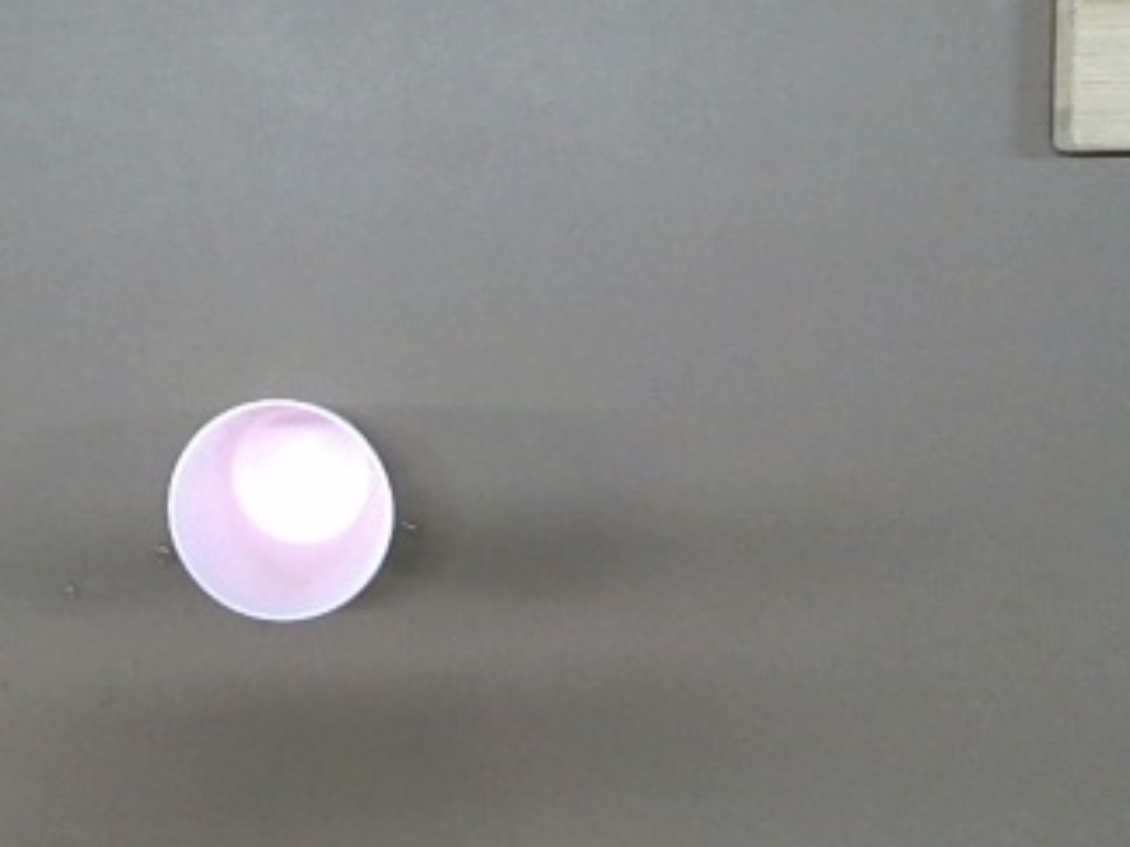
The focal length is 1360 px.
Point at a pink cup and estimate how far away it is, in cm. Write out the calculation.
Position in the image: (278, 498)
Opposite edges: (169, 511), (393, 511)
Size in the image = 393 - 169 = 224 px
Physical size: about 8.4 cm
Distance from the camera = focal length * physical size / size in the image = 1360 * 8.4 / 224 = 51.0 cm
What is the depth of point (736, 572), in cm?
54.1
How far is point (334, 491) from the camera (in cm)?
53.2
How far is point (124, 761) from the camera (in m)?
0.554
